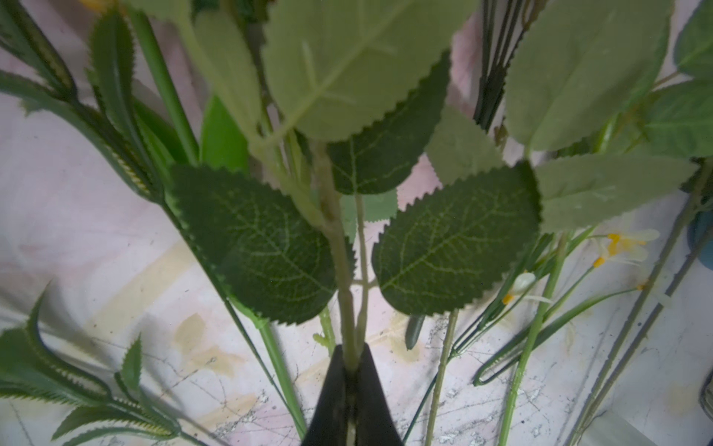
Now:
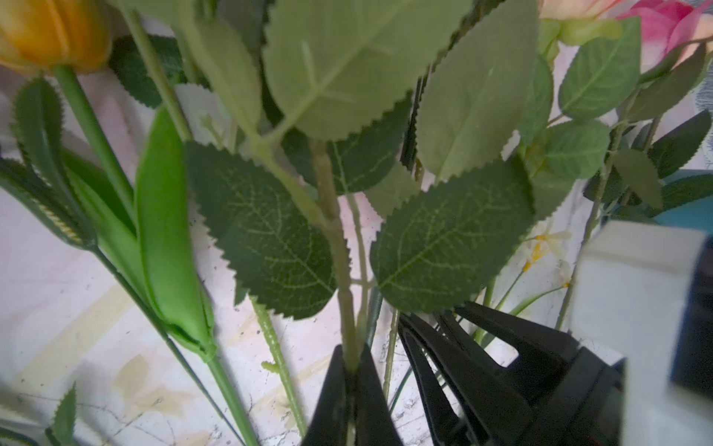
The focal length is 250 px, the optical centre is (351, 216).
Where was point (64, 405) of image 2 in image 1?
[131, 353]
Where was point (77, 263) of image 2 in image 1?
[144, 217]
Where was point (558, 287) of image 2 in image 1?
[629, 289]
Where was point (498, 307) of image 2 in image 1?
[558, 303]
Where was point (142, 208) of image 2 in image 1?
[207, 163]
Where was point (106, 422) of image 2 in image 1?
[165, 374]
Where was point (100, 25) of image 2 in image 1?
out of view
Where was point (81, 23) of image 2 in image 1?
out of view
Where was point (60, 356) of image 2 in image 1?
[127, 306]
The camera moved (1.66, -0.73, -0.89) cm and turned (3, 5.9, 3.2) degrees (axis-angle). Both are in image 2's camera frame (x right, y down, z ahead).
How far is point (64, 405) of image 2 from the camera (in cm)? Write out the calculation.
Same point in image 1: (131, 353)
Lens distortion: small, but non-square pixels can throw off triangulation
Depth by eye: about 9.9 cm
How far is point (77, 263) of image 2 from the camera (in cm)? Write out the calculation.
Same point in image 1: (144, 217)
Lens distortion: small
Without the rotation = (144, 217) rotated by (-3, -5.9, -3.2) degrees = (96, 244)
Disparity in x = 96 - 77 = 19 px
Pixels from centre = 96 - 351 = -255 px
Depth = (focal length * move right - pixels from centre * move ahead) / disparity = (250 * 1.66 - (-255) * (-0.89)) / 19 = (415 - 226.95) / 19 = 188.05 / 19 = 9.9 cm
